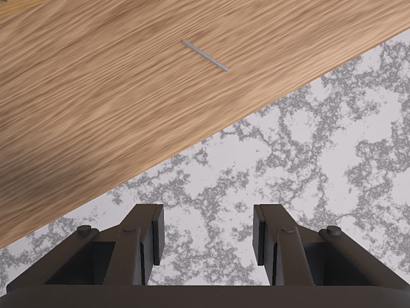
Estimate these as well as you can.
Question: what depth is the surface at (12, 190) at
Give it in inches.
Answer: ~14.5 in.

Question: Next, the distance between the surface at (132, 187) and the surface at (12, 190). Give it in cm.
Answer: ~75.2 cm.

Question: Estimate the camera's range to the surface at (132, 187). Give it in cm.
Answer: ~111.8 cm.

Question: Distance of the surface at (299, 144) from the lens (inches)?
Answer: ~42.9 in.

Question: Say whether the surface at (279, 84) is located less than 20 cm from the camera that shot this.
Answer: No.

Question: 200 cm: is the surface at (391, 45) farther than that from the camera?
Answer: No.

